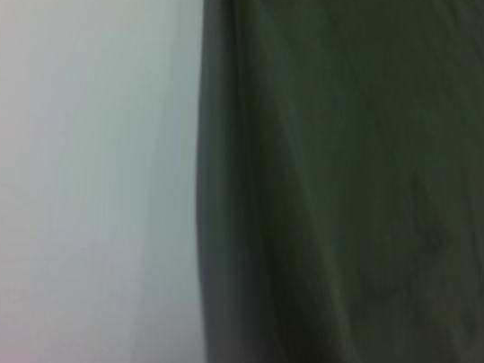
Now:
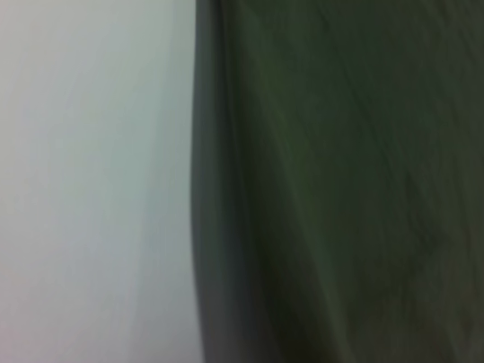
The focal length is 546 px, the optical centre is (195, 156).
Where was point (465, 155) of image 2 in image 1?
[472, 158]
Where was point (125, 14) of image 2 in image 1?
[133, 13]
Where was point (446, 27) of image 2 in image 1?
[456, 28]
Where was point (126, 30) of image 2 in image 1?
[134, 29]
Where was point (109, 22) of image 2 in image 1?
[117, 21]
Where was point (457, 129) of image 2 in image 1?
[465, 131]
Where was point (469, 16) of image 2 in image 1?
[478, 17]
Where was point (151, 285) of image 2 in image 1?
[155, 283]
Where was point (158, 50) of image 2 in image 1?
[166, 50]
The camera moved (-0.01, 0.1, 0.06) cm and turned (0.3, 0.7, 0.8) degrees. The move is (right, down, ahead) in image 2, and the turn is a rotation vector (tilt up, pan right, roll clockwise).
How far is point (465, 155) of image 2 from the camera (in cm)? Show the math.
In image 1: (472, 158)
Lens distortion: small
Corrected for the turn = (472, 158) rotated by (-0.3, -0.7, -0.8) degrees = (464, 157)
Disparity in y = 157 - 155 = 2 px, too small to triangulate
Estimated depth ≈ 36.2 cm
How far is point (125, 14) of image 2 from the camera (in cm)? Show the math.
In image 1: (133, 13)
Lens distortion: small
Corrected for the turn = (133, 13) rotated by (-0.3, -0.7, -0.8) degrees = (124, 17)
Disparity in y = 17 - 14 = 3 px, too small to triangulate
Estimated depth ≈ 20.5 cm
